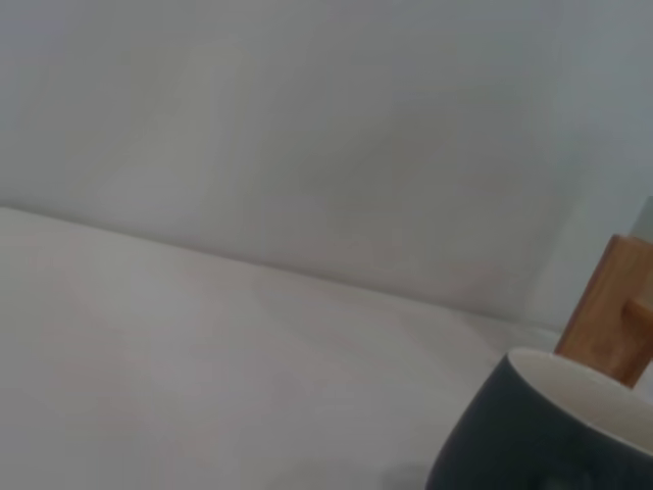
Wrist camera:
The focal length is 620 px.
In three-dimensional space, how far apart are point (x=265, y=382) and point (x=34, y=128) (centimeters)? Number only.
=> 24.9
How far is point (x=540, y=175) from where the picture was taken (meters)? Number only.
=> 0.650
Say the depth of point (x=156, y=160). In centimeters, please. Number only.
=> 48.2
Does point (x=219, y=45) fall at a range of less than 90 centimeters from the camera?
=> Yes.
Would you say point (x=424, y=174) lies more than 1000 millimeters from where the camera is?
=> No.
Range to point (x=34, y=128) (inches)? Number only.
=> 17.2
